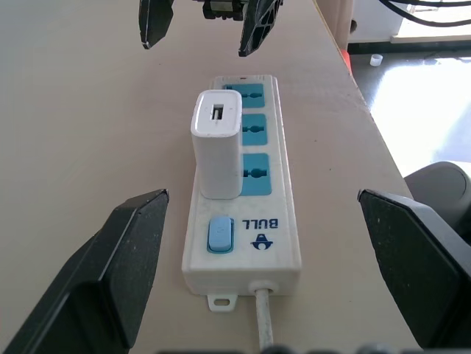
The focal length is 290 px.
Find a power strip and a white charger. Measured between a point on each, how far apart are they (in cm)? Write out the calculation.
Power strip: at (243, 243), depth ≈ 14.1 cm
White charger: at (217, 151), depth ≈ 13.2 cm
Difference across the image ≈ 4.5 cm
Depth difference = 14.1 − 13.2 = 0.9 cm
Distance = √(difference across the image² + depth difference²) = √(4.5² + 0.9²) = 4.6 cm
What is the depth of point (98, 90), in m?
0.300
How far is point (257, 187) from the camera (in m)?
0.162
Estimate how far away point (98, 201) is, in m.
0.204
